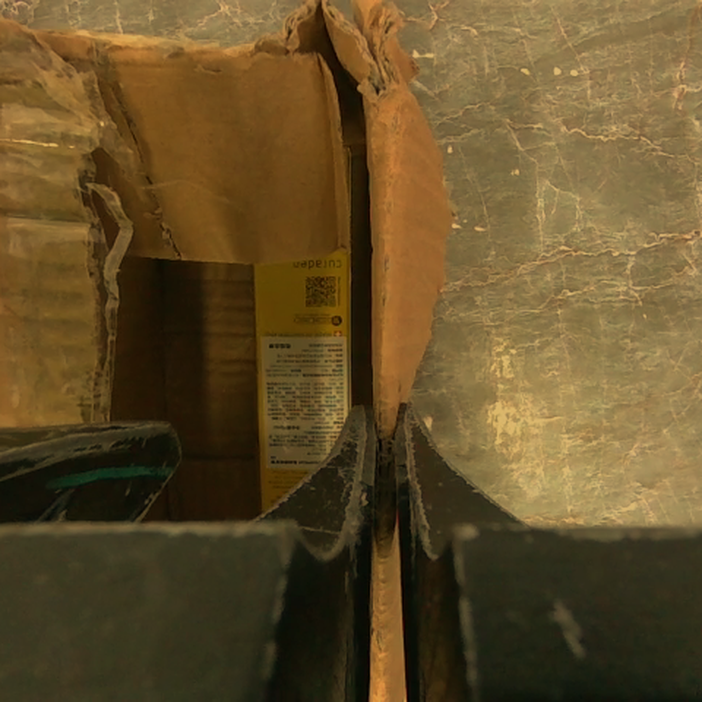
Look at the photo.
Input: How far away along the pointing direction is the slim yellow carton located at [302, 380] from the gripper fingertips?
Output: 5.3 centimeters from the fingertips.
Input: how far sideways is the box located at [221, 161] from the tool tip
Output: Best guess: 3.9 centimeters left.
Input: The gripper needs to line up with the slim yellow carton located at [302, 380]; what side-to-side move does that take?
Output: Roughly 3.3 centimeters left.
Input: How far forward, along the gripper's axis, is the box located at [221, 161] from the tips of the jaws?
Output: 4.2 centimeters along the approach axis.
